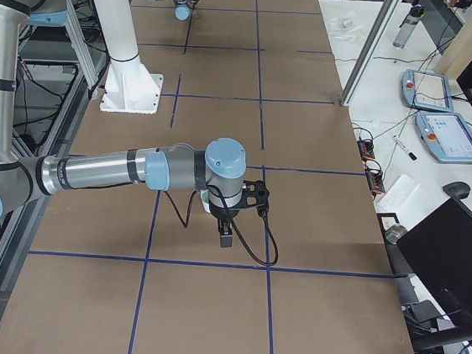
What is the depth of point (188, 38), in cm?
176.4
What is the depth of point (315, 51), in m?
1.687
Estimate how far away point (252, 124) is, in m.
1.373
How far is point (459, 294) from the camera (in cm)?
82.1
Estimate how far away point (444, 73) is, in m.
1.696
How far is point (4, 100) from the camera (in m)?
0.580
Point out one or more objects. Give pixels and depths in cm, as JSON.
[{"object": "grey water bottle", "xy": [405, 32], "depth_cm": 180.2}, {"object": "silver metal cup", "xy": [393, 233], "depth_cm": 108.4}, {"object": "black computer monitor", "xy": [443, 245], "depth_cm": 81.5}, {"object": "black computer mouse", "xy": [458, 188], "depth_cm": 127.2}, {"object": "clear plastic bag", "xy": [346, 29], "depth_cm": 194.8}]
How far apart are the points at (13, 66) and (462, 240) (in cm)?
106.8
